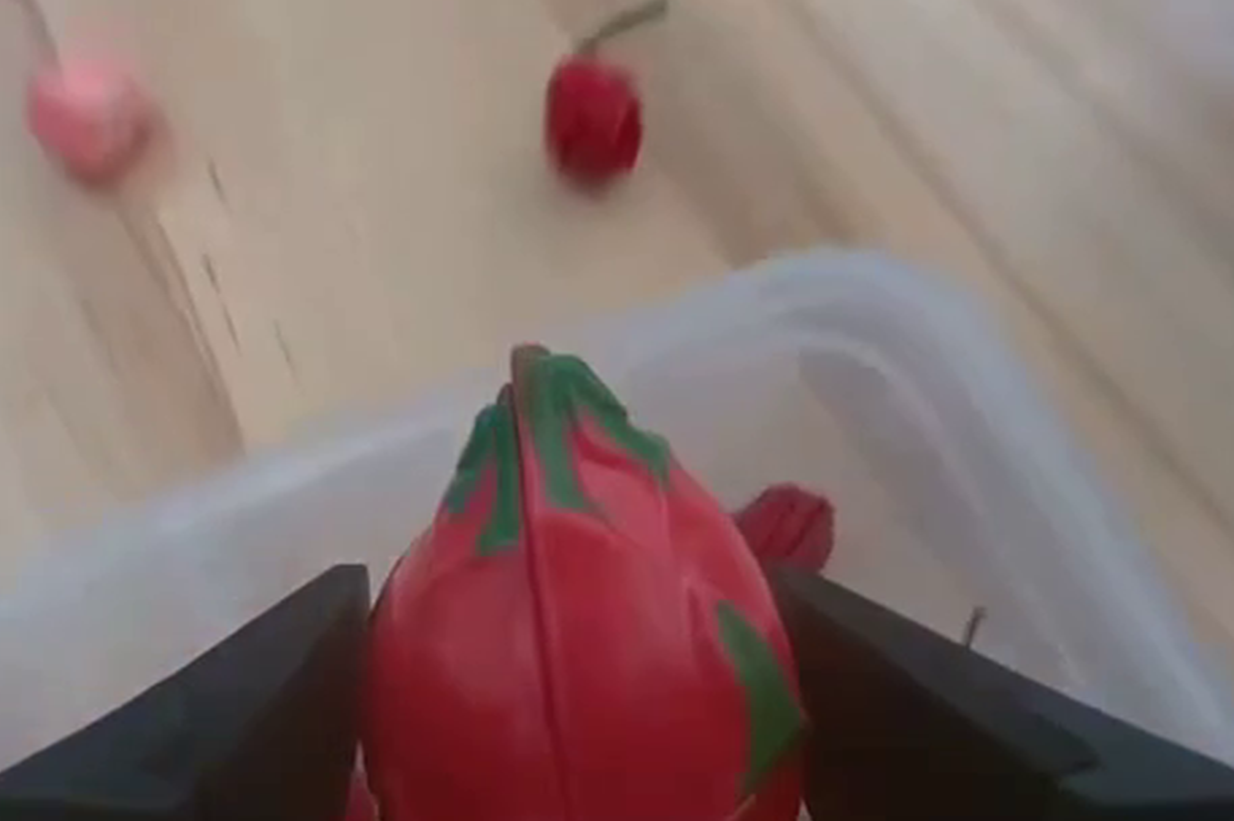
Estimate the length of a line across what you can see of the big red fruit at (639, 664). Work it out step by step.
Actual size: about 4.2 cm
Endpoints: (374, 622), (801, 690)
Size in the image = sqrt((801 - 374)^2 + (690 - 622)^2) = 432 px
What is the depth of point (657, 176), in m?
0.198
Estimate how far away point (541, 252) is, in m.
0.195
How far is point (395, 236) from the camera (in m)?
0.199
